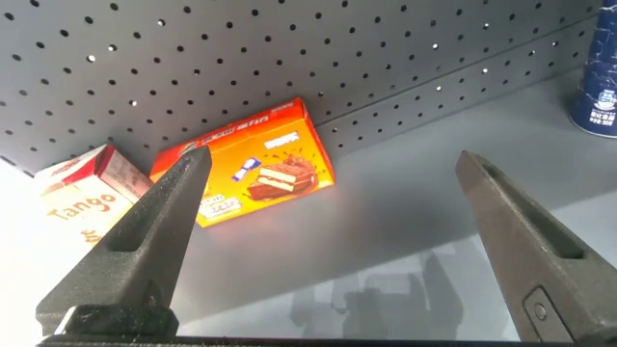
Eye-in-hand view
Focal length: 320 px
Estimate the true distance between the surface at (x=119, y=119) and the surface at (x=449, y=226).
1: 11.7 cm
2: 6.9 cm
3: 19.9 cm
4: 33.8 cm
4

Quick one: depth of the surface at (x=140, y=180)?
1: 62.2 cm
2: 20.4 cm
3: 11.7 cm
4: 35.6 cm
4

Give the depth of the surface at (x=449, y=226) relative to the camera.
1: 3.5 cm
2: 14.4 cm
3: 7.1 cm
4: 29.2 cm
4

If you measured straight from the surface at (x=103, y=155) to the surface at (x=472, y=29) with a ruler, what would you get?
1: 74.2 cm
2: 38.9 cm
2

